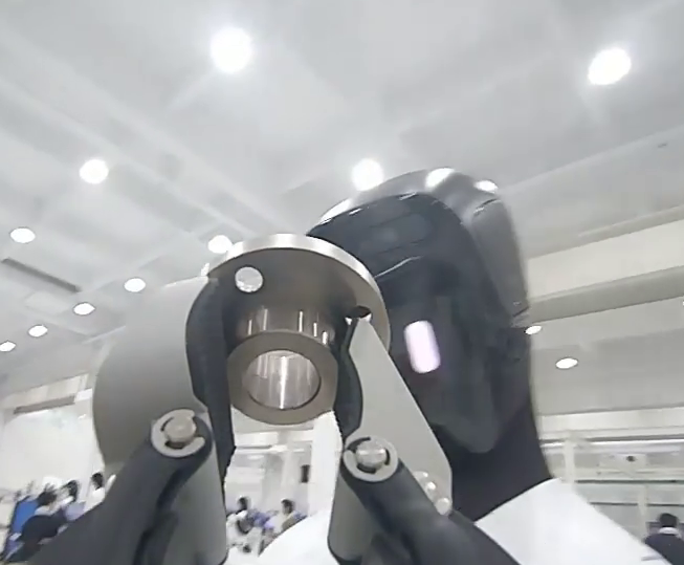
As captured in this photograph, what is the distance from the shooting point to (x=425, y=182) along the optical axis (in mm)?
370

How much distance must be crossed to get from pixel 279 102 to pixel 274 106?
0.160 feet

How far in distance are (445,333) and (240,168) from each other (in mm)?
4010

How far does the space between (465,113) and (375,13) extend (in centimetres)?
95.8

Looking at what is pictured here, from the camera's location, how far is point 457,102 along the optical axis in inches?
141.86

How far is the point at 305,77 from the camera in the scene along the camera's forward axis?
3.460 metres

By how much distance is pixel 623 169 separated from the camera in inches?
154.81

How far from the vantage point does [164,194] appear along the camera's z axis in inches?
171.02

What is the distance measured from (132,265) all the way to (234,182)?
1.873 metres

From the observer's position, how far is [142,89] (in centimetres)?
355.5

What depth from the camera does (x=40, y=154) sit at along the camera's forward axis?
13.082 ft

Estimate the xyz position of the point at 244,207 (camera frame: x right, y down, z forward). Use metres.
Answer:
(-0.865, -0.671, 4.478)

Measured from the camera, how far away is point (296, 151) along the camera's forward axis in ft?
13.040

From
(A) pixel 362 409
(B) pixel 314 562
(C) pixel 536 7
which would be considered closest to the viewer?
(A) pixel 362 409

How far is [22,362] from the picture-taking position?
255.32 inches

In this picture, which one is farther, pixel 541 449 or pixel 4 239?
pixel 4 239

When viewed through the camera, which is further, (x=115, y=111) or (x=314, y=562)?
(x=115, y=111)

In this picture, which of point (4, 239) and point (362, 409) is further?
point (4, 239)

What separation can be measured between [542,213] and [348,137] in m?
1.757

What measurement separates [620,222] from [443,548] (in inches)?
191.52

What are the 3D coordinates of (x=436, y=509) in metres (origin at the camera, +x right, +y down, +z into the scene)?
(0.016, 0.037, 0.082)

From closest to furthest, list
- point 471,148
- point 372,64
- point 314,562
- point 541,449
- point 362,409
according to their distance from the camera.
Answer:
point 362,409 < point 314,562 < point 541,449 < point 372,64 < point 471,148

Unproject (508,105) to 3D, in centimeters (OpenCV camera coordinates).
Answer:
(110.2, -117.5, 360.7)
